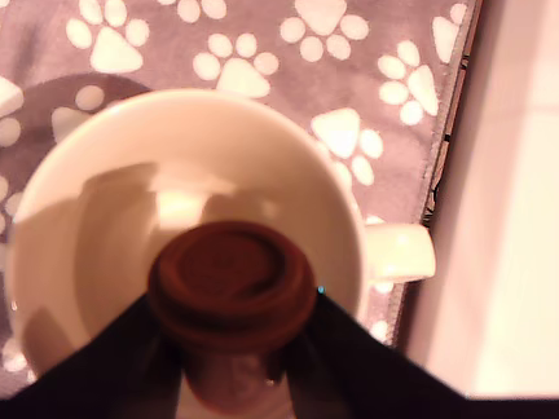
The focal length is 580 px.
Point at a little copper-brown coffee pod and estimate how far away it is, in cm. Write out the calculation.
Location: (232, 294)
Opposite edges: (174, 340), (312, 274)
Size in the image = sqrt((312 - 174)^2 + (340 - 274)^2) = 153 px
Actual size ≈ 2.7 cm
Depth = focal length * actual size / size in the image = 580 * 2.7 / 153 = 10.2 cm
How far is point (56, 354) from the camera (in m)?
0.130
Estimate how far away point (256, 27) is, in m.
0.234
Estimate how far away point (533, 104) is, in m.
0.227
